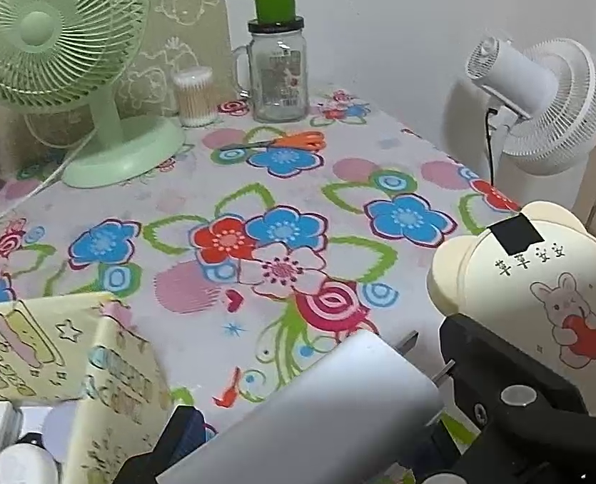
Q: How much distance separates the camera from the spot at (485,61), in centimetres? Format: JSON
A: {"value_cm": 66.9}
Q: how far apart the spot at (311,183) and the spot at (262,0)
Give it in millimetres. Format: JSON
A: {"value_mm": 252}
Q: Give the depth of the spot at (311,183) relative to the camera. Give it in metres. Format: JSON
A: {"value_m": 0.446}
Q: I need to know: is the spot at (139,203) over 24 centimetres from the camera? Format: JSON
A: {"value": true}
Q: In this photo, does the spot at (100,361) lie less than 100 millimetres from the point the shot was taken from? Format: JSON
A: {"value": false}
